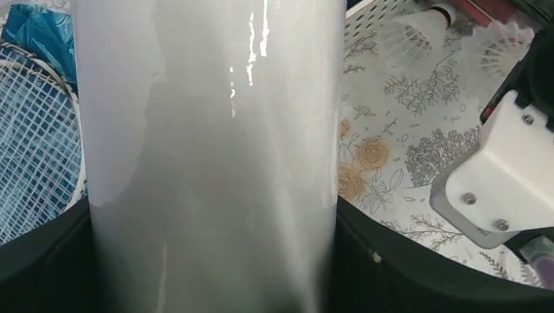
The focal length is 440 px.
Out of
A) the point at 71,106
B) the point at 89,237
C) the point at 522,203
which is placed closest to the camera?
the point at 89,237

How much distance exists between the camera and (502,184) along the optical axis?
223 millimetres

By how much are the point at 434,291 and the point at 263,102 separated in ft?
0.136

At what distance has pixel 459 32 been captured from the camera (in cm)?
44.5

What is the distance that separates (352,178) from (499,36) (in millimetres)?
195

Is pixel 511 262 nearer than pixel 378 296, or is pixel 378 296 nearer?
pixel 378 296

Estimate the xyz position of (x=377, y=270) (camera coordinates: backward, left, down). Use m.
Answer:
(-0.089, -0.019, 0.022)

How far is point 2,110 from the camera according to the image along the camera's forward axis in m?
0.404

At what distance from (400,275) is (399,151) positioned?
35.3 centimetres

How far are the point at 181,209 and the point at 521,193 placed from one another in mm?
190

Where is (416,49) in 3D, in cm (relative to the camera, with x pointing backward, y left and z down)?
(-44.4, -13.5, -10.5)

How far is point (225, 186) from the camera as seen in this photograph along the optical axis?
0.084 meters

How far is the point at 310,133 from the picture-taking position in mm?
91

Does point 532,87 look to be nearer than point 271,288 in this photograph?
No

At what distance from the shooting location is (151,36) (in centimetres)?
7.6

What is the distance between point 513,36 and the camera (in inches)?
17.00

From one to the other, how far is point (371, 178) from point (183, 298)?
1.126 feet

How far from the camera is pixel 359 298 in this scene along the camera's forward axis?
9.9 centimetres

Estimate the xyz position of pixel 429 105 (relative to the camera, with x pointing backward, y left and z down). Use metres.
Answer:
(-0.429, -0.140, -0.049)

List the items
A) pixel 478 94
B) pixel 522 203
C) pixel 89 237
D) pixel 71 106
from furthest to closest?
pixel 478 94
pixel 71 106
pixel 522 203
pixel 89 237

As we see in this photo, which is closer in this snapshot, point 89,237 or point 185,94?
point 185,94

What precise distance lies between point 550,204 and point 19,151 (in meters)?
0.416

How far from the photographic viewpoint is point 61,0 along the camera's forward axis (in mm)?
497
